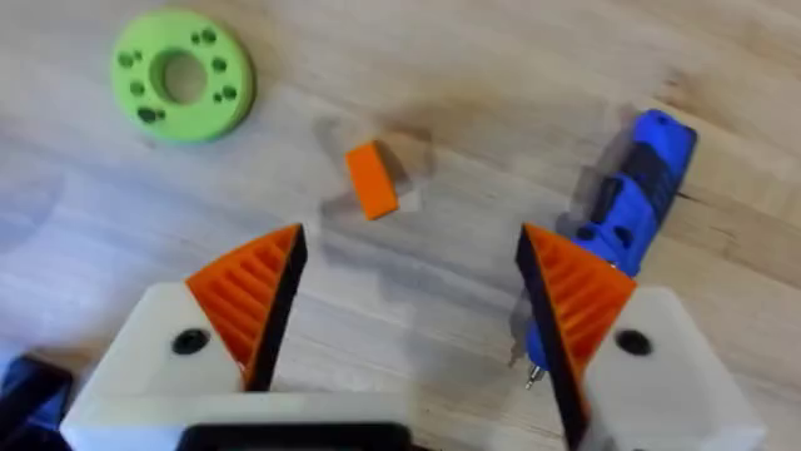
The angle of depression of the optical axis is 77 deg.
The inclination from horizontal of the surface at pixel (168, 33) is 4 deg.
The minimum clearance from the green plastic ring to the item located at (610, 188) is 25.4 centimetres.
